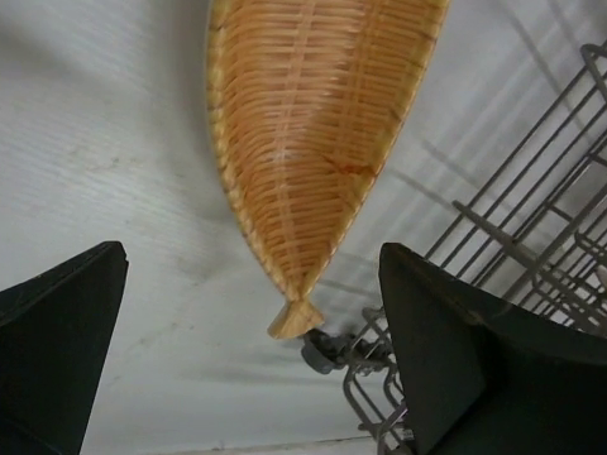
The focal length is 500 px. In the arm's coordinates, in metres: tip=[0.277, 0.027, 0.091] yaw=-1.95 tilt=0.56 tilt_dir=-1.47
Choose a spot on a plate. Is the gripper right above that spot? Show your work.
Plate: pixel (326, 77)
Where the gripper would land: (165, 134)
Offset right in the picture ≈ 0.075 m
Offset up in the picture ≈ 0.012 m
Picture right, in the arm's axes = (cos(yaw), sin(yaw)) = (cos(-1.95), sin(-1.95)) = (-0.370, -0.929)
Picture up, in the arm's axes = (-sin(yaw), cos(yaw)) = (0.929, -0.370)
Move = offset right × picture right + offset up × picture up = 0.075 × (-0.370, -0.929) + 0.012 × (0.929, -0.370) = (-0.017, -0.074) m
Goal = tip + move = (0.277, 0.027) + (-0.017, -0.074) = (0.260, -0.047) m
Length of the move = √((-0.017)² + (-0.074)²) = 0.076 m
Lined up (within 0.02 m)? 0.076 ≥ 0.02, so no
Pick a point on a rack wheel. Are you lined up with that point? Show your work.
Rack wheel: pixel (326, 350)
Where the gripper would land: (165, 134)
Offset right in the picture ≈ 0.083 m
Offset up in the picture ≈ -0.187 m
Picture right, in the arm's axes = (cos(yaw), sin(yaw)) = (cos(-1.95), sin(-1.95)) = (-0.370, -0.929)
Picture up, in the arm's axes = (-sin(yaw), cos(yaw)) = (0.929, -0.370)
Move = offset right × picture right + offset up × picture up = 0.083 × (-0.370, -0.929) + (-0.187) × (0.929, -0.370) = (-0.204, -0.008) m
Goal = tip + move = (0.277, 0.027) + (-0.204, -0.008) = (0.073, 0.019) m
Length of the move = √((-0.204)² + (-0.008)²) = 0.204 m
Lined up (within 0.02 m)? 0.204 ≥ 0.02, so no
